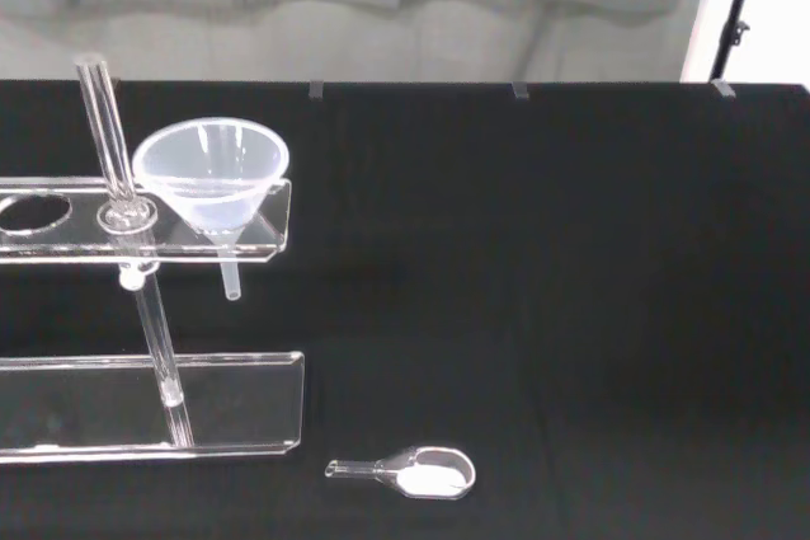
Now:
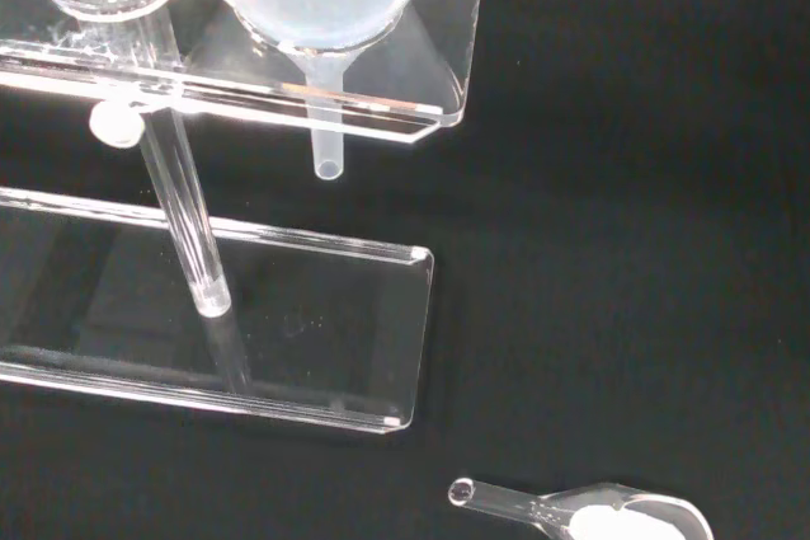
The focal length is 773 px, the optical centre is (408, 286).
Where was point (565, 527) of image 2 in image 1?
[394, 479]
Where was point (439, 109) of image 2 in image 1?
[275, 245]
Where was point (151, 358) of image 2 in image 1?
[138, 435]
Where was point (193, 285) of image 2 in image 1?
[161, 384]
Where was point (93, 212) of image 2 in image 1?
[90, 364]
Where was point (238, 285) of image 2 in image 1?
[187, 388]
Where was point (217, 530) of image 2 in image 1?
[191, 516]
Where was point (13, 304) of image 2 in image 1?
[47, 420]
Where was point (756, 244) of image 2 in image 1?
[493, 323]
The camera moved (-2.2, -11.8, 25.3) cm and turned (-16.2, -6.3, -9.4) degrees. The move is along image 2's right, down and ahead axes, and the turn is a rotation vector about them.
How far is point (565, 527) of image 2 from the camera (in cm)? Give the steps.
Match in image 1: (394, 479)
Lens distortion: small
With the camera's turn undone = (394, 479) rotated by (16.2, 6.3, 9.4) degrees = (466, 260)
Parallax in y = 260 - 527 = -267 px
Pixels from centre = 260 - 286 = -26 px
Depth = (focal length * move down - pixels from centre * move ahead) / parallax = (773 * (-11.8) - (-26) * 25.3) / (-267) = (-9121.4 - (-657.8)) / (-267) = -8463.6 / (-267) = 31.7 cm
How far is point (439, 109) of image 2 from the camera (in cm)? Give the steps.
Match in image 1: (275, 245)
Lens distortion: small
With the camera's turn undone = (275, 245) rotated by (16.2, 6.3, 9.4) degrees = (383, 3)
Parallax in y = 3 - 109 = -106 px
Pixels from centre = 3 - 286 = -283 px
Depth = (focal length * move down - pixels from centre * move ahead) / parallax = (773 * (-11.8) - (-283) * 25.3) / (-106) = (-9121.4 - (-7159.9)) / (-106) = -1961.5 / (-106) = 18.5 cm
